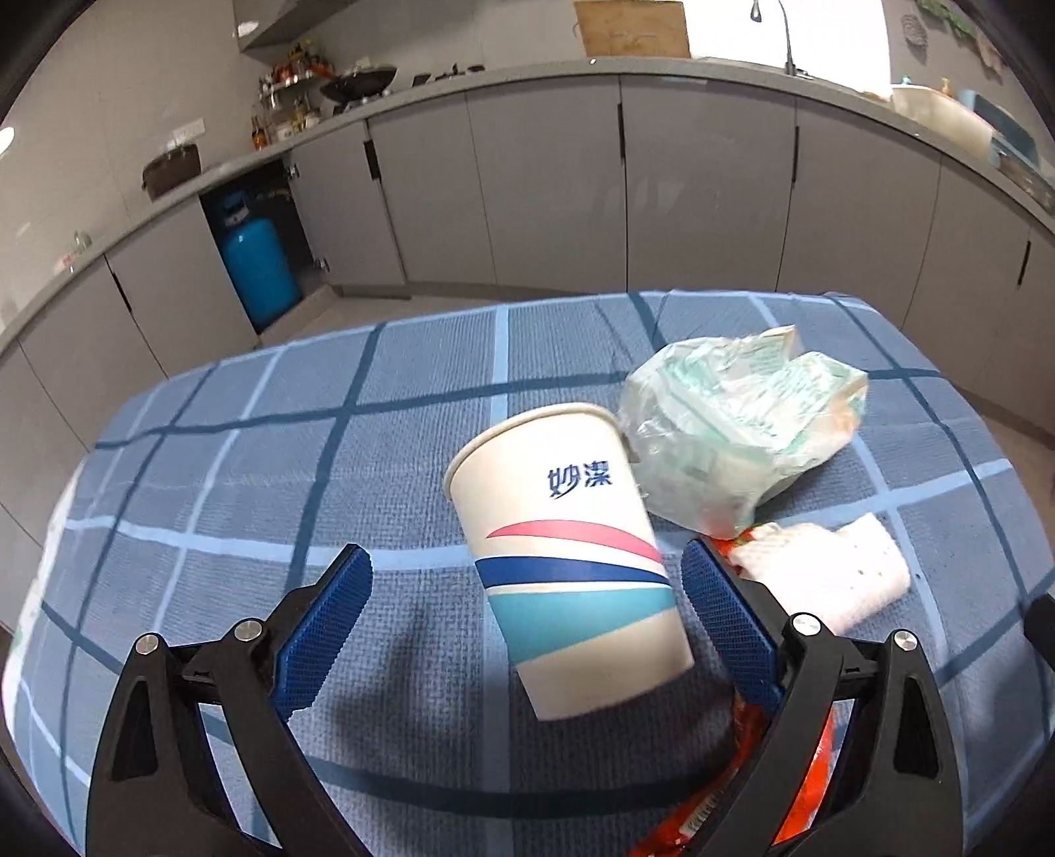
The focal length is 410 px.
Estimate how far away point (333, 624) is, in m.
0.09
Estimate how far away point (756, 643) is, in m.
0.07
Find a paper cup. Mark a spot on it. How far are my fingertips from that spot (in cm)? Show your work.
Where the fingertips would meet: pixel (522, 539), depth ≈ 13.1 cm
Paper cup: pixel (566, 554), depth ≈ 10.6 cm
Ahead = object depth - fingertip depth = 10.6 - 13.1 = -2.5 cm
Right of the fingertips ≈ 1.2 cm
Down from the fingertips ≈ -0.2 cm
Straight-line distance = sqrt(ahead^2 + right^2 + down^2) = sqrt((-2.5)^2 + 1.2^2 + (-0.2)^2) = 2.8 cm
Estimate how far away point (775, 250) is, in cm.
82.1
